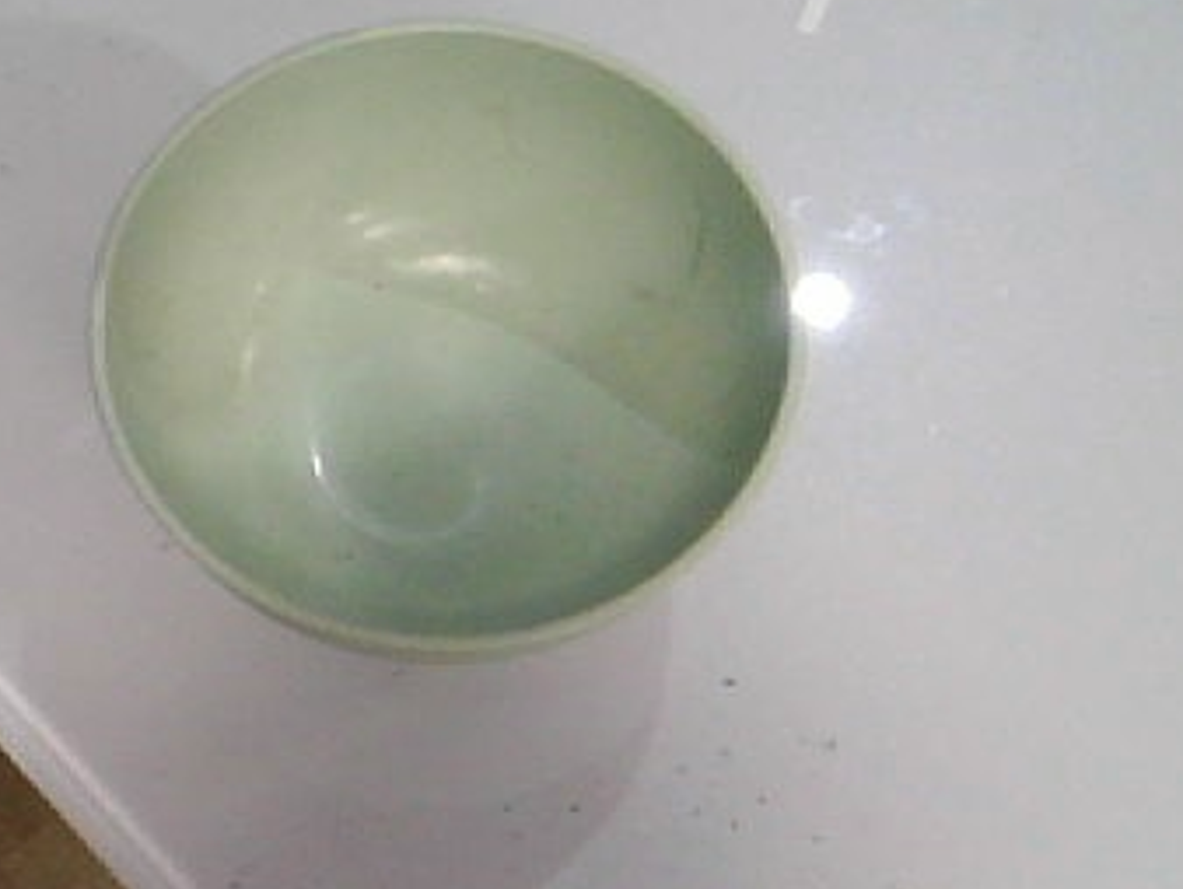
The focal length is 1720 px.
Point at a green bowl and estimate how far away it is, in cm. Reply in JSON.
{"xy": [442, 302], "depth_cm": 37.3}
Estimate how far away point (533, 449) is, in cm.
36.0
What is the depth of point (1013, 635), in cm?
36.4
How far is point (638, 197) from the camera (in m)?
0.35
